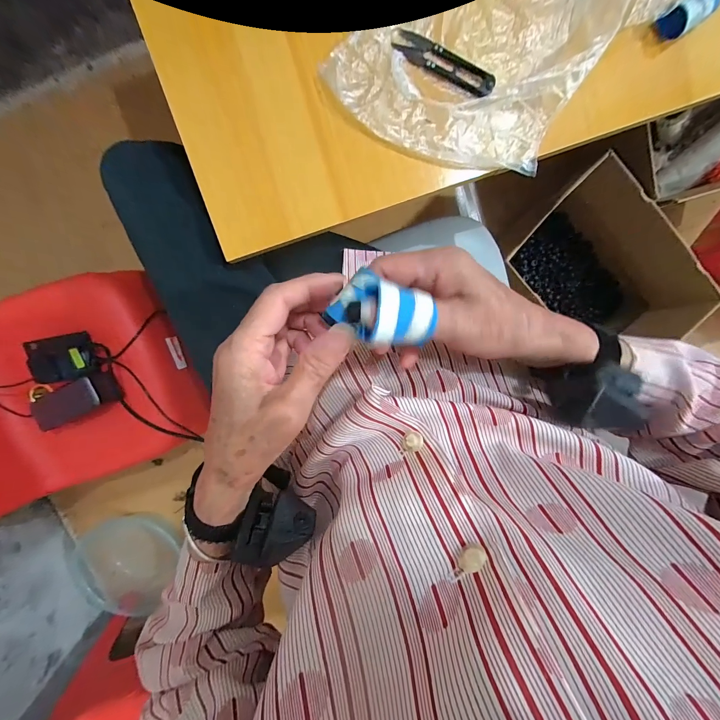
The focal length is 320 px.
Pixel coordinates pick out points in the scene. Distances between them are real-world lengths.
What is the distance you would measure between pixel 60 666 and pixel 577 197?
1.643 metres

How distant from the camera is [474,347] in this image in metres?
0.186

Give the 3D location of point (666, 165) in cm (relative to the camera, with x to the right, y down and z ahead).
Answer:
(63.6, -40.4, 66.3)

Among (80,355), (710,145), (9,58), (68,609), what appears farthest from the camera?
(68,609)

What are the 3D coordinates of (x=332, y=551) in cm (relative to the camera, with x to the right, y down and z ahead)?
(-1.6, 10.8, 18.1)

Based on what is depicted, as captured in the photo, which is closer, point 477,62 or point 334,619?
point 334,619

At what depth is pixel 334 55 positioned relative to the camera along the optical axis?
0.993 ft

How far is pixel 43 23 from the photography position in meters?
0.660

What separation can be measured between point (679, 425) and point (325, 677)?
0.270 m

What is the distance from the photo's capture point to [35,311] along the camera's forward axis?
0.534m

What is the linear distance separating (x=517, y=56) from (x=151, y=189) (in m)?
0.396

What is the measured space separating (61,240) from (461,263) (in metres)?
1.149

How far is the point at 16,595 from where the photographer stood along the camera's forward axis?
2.468ft

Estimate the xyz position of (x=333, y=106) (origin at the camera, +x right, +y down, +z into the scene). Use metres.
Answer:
(-0.025, -0.248, 0.313)

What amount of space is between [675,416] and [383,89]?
0.370 metres

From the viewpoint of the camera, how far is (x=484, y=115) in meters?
0.311

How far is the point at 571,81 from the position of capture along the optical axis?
11.52 inches

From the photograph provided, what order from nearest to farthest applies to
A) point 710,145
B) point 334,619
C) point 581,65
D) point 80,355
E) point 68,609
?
point 334,619
point 581,65
point 80,355
point 710,145
point 68,609

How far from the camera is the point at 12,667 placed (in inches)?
27.76

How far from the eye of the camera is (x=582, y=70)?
288 mm

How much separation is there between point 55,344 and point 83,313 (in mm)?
78

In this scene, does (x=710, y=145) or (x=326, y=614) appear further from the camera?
(x=710, y=145)

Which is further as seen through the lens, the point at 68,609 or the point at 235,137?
the point at 68,609
